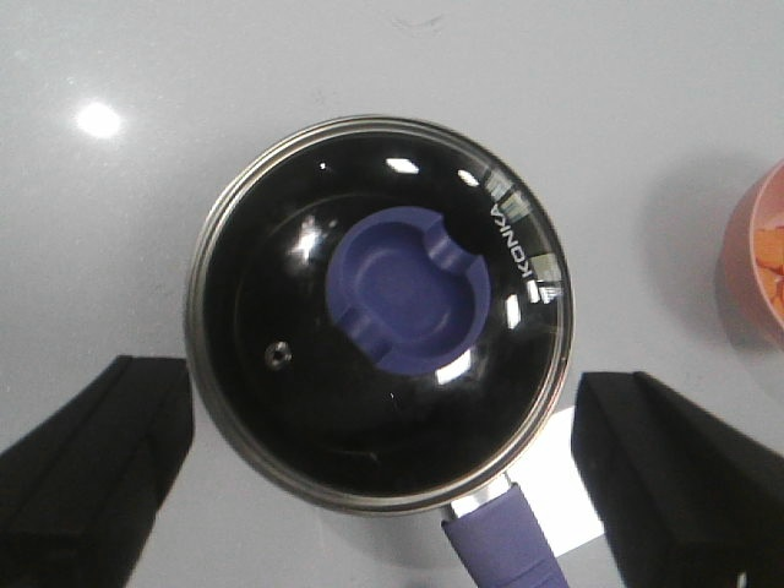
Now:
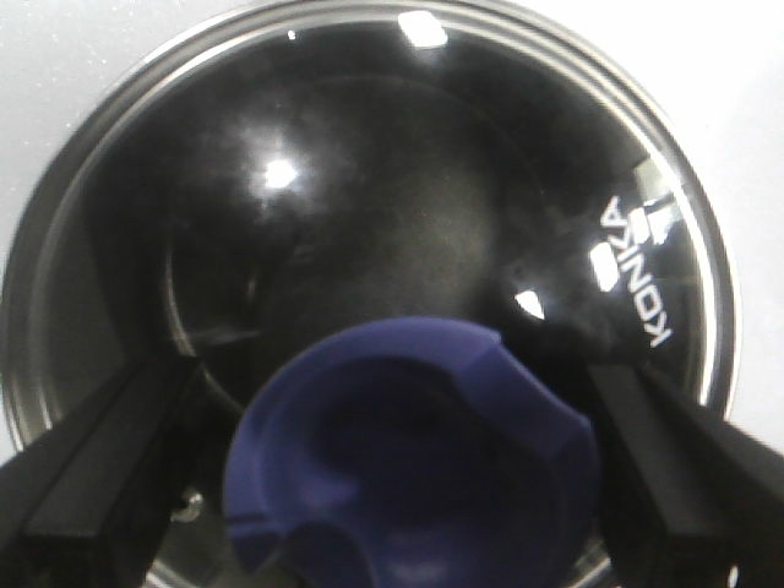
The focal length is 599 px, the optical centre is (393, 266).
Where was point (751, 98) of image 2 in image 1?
[585, 217]
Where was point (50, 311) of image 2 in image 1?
[207, 271]
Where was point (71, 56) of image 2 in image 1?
[191, 189]
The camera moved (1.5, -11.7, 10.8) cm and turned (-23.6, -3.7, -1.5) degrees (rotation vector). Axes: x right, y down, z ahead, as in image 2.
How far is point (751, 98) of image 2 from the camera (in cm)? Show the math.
In image 1: (585, 217)
Lens distortion: small
Without the rotation = (585, 217) rotated by (23.6, 3.7, 1.5) degrees = (663, -54)
Shift in y = -54 - 98 = -152 px
Pixels from centre = -54 - 266 = -320 px
Depth = (focal length * move down - pixels from centre * move ahead) / shift = (599 * (-11.7) - (-320) * 10.8) / (-152) = (-7008.3 - (-3456)) / (-152) = -3552.3 / (-152) = 23.4 cm
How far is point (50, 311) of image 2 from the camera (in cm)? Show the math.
In image 1: (207, 271)
Lens distortion: small
Without the rotation = (207, 271) rotated by (23.6, 3.7, 1.5) degrees = (238, 8)
Shift in y = 8 - 311 = -303 px
Pixels from centre = 8 - 266 = -258 px
Depth = (focal length * move down - pixels from centre * move ahead) / shift = (599 * (-11.7) - (-258) * 10.8) / (-303) = (-7008.3 - (-2786.4)) / (-303) = -4221.9 / (-303) = 13.9 cm
